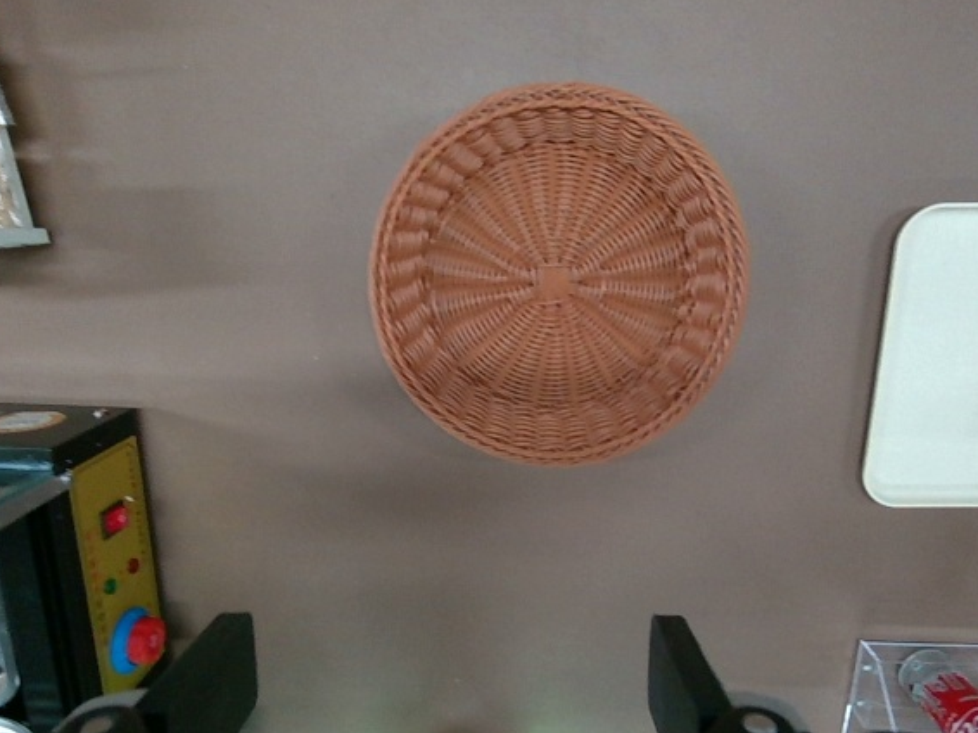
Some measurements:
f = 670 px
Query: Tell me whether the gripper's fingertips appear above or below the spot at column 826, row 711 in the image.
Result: Above.
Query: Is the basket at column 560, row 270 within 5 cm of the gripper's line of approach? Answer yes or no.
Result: No.
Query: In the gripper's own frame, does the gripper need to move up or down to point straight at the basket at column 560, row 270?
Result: Up.
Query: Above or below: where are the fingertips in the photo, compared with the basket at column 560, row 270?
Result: Below.
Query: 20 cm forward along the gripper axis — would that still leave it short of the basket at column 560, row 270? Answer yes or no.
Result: Yes.
